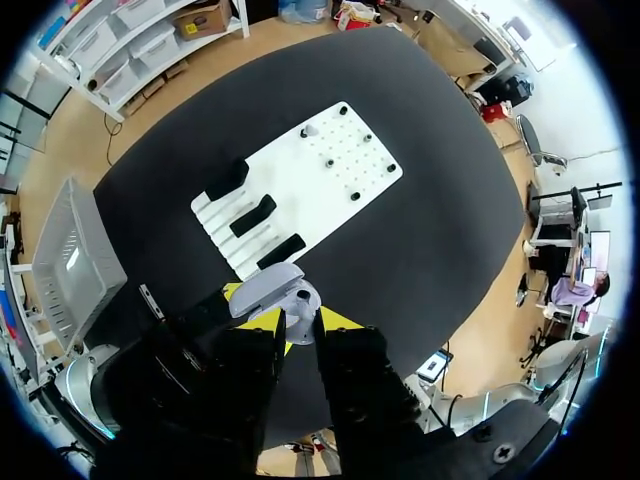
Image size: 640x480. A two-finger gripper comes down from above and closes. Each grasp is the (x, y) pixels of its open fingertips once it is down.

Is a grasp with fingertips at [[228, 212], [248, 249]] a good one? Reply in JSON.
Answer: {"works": true}

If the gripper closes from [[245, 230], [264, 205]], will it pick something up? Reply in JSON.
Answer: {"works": false, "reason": "too_narrow"}

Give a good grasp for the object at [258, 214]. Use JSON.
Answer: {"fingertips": [[246, 205], [264, 230]]}

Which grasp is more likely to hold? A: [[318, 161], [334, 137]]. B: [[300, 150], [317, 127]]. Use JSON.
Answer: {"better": "B", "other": "misses"}

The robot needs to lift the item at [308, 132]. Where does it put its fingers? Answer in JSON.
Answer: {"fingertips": [[297, 152], [317, 124]]}

